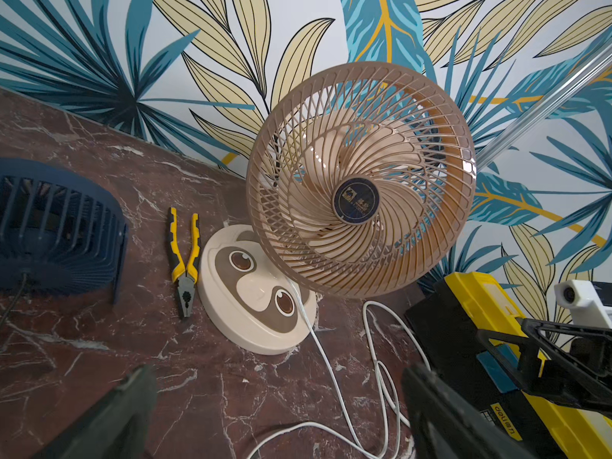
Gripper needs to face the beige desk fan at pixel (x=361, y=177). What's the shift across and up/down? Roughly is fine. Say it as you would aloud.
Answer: nine centimetres right, zero centimetres up
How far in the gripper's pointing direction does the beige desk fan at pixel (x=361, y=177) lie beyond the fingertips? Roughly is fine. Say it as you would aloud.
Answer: twenty-two centimetres
